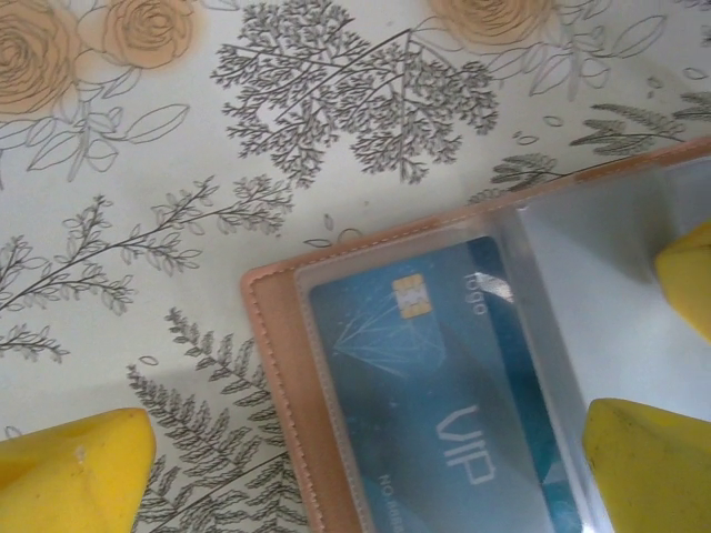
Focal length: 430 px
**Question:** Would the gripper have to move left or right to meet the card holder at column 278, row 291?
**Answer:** The answer is left.

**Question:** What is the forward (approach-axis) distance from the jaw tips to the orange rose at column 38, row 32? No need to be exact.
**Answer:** 8 cm or so.

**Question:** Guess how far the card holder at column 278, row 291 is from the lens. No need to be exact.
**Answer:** Maybe 13 cm.

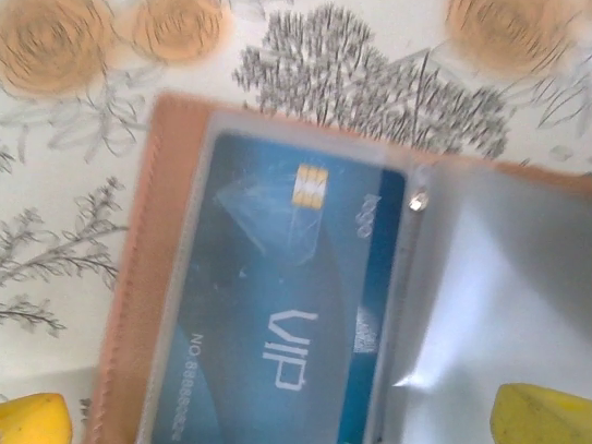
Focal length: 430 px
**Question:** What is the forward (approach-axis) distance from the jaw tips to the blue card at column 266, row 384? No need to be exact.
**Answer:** 2 cm or so.

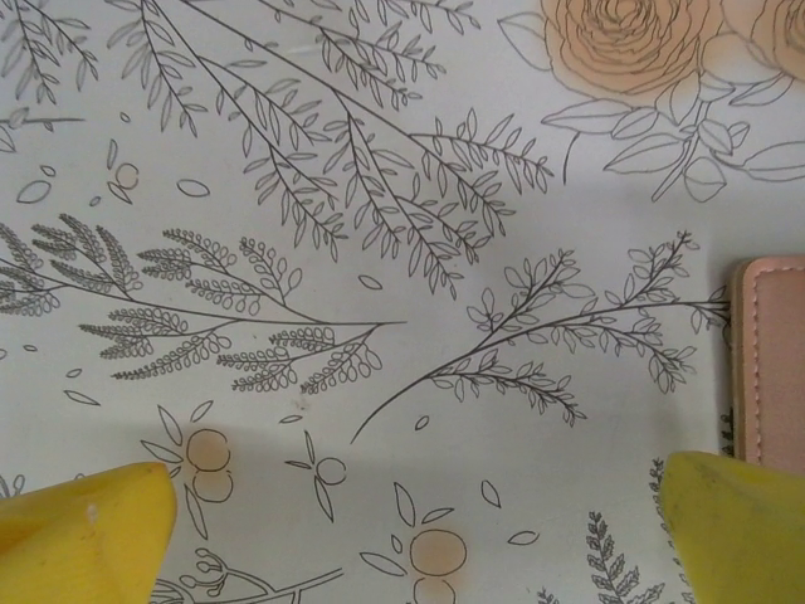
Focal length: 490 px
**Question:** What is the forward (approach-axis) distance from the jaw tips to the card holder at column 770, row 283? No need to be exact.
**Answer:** 3 cm or so.

